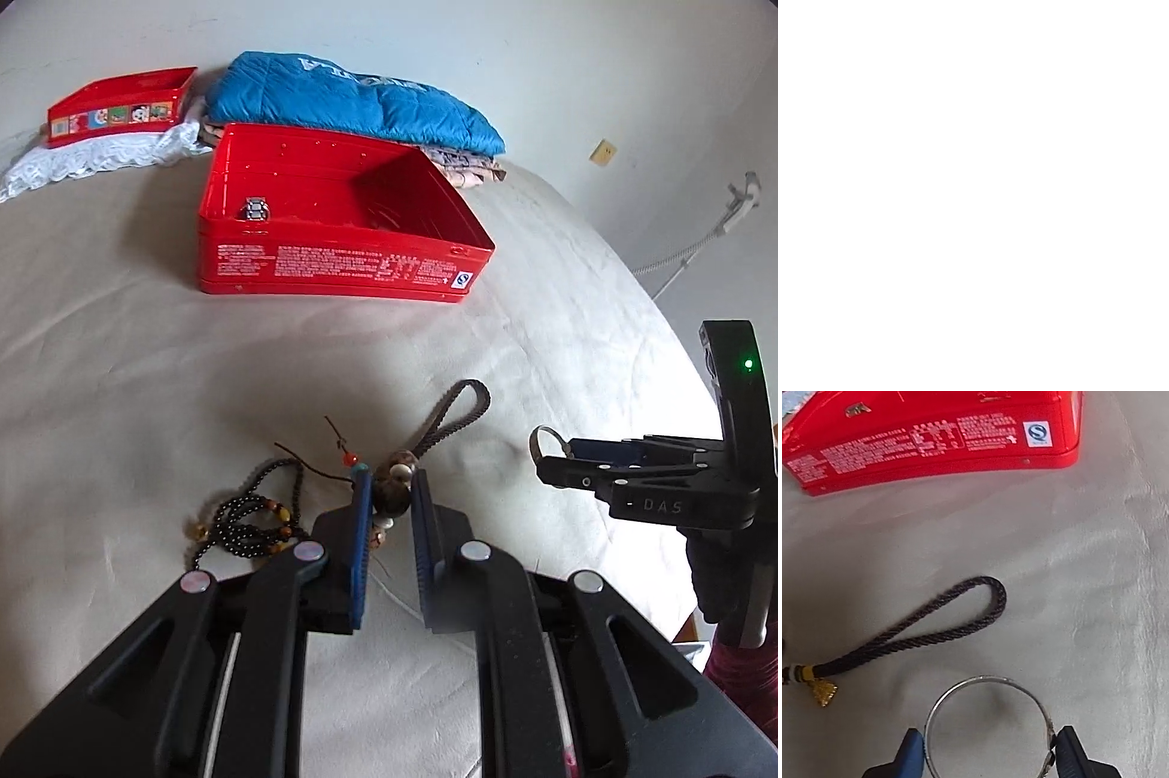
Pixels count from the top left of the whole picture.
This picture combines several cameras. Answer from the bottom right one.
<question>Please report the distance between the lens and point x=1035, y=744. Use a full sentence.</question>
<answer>The camera is separated from point x=1035, y=744 by 13.6 centimetres.</answer>
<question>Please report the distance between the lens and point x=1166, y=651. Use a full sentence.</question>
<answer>The camera is separated from point x=1166, y=651 by 13.9 centimetres.</answer>
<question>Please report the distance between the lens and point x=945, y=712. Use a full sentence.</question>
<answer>The camera is separated from point x=945, y=712 by 15.6 centimetres.</answer>
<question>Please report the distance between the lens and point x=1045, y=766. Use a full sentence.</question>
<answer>The camera is separated from point x=1045, y=766 by 12.7 centimetres.</answer>
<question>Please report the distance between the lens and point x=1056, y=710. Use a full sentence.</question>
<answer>The camera is separated from point x=1056, y=710 by 14.1 centimetres.</answer>
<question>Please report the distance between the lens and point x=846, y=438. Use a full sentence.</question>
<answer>The camera is separated from point x=846, y=438 by 22.8 centimetres.</answer>
